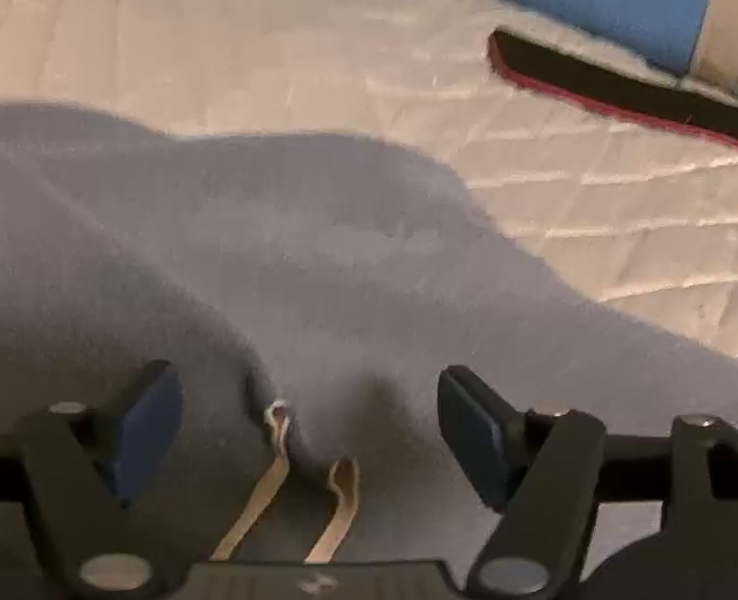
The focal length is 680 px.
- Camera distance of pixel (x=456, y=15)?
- 17.5 in.
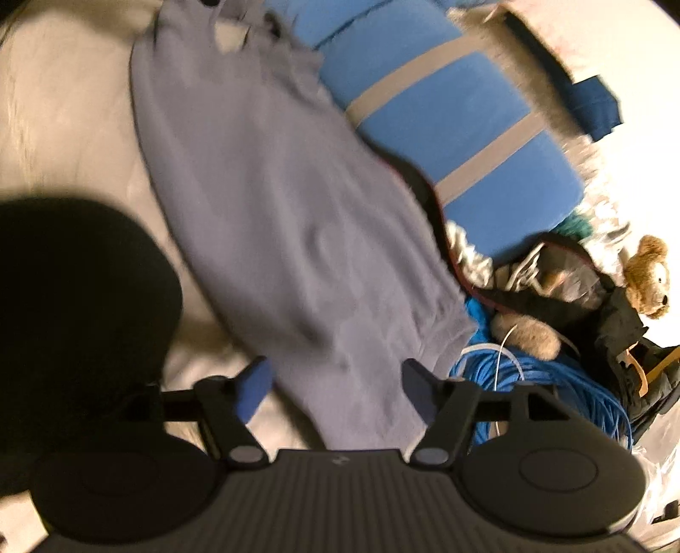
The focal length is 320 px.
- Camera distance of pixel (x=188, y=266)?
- 7.4 in.
